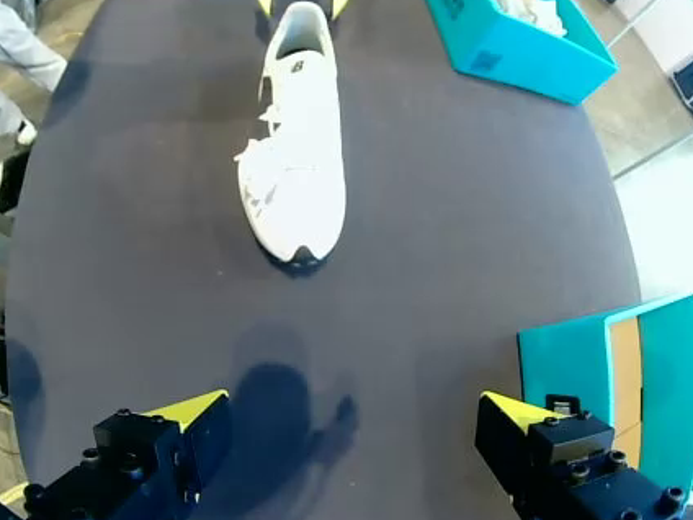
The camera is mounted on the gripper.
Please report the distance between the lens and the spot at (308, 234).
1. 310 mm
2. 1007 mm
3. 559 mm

1.

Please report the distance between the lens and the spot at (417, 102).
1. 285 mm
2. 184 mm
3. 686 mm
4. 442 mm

4.

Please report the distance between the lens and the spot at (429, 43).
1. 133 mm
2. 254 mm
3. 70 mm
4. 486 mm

4.

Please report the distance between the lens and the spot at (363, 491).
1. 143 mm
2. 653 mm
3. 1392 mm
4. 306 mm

4.

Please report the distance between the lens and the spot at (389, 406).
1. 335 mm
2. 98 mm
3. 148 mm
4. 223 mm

1.

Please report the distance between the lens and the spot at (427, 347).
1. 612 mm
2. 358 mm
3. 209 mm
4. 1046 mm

2.

